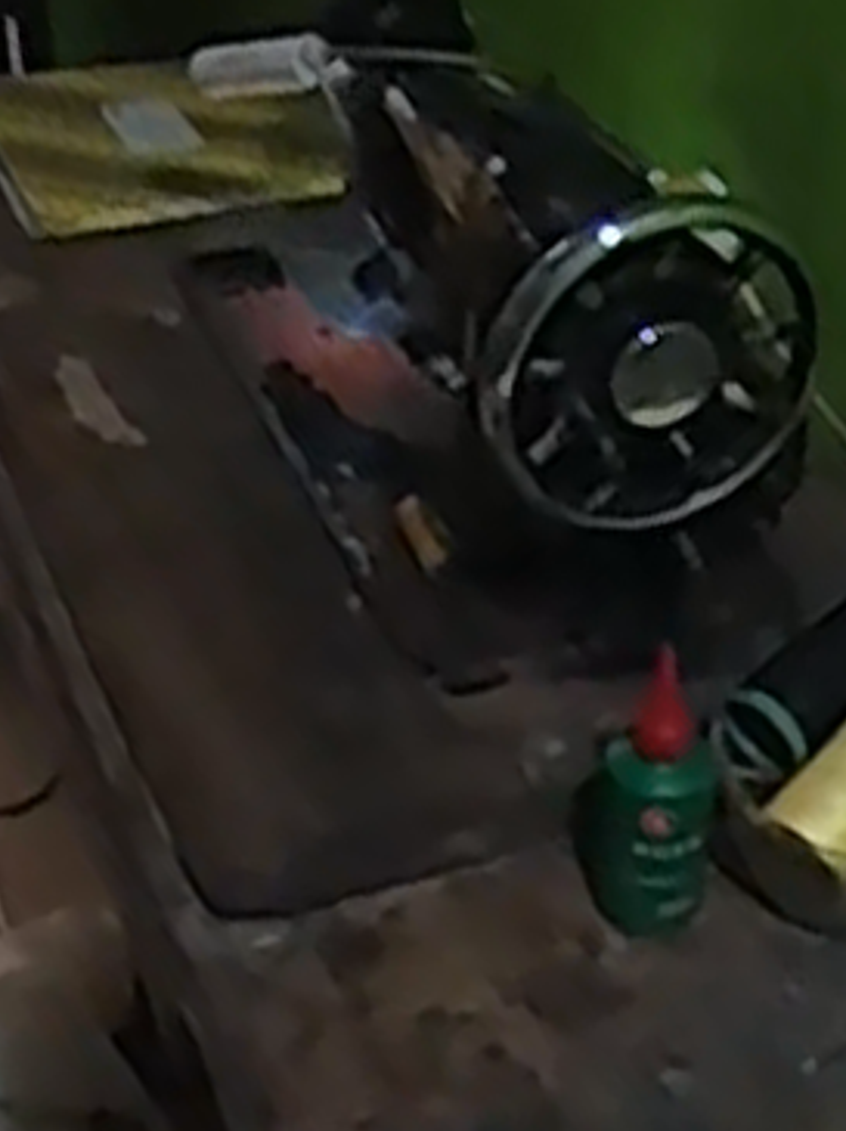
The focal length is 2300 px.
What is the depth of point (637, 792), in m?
0.82
